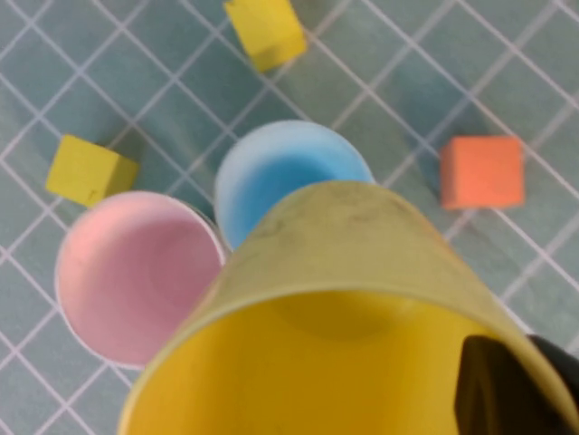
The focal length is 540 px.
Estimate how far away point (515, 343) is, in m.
0.08
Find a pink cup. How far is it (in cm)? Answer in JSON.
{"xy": [141, 257], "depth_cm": 31.2}
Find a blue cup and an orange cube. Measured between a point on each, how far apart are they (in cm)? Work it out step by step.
Blue cup: at (286, 156), depth ~ 29.3 cm
Orange cube: at (481, 167), depth ~ 31.0 cm
Offset in the image plane ~ 11.0 cm
Depth offset = 31.0 - 29.3 = 1.7 cm
Distance = sqrt(offset in the image plane**2 + depth offset**2) = sqrt(11.0**2 + 1.7**2) = 11.1 cm
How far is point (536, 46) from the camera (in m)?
0.33
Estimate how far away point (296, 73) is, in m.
0.34
